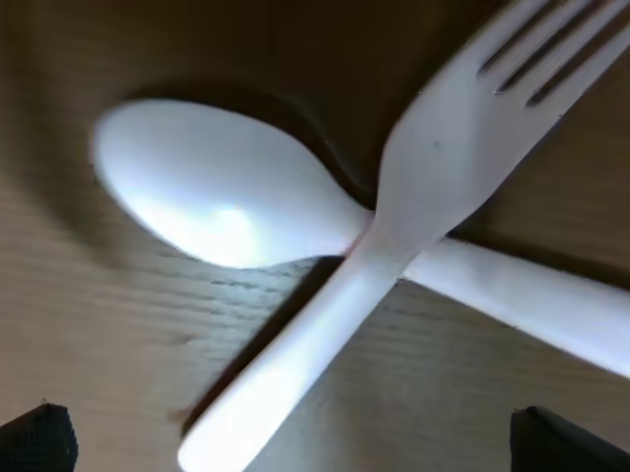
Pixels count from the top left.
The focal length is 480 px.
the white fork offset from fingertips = Right 4.0cm / up 5.4cm / forward 3.2cm.
